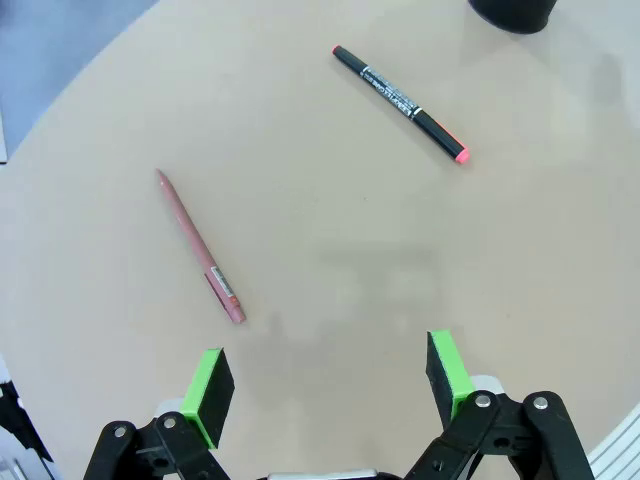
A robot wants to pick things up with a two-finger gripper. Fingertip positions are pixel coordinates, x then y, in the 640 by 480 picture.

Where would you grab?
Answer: [[382, 115], [411, 88]]

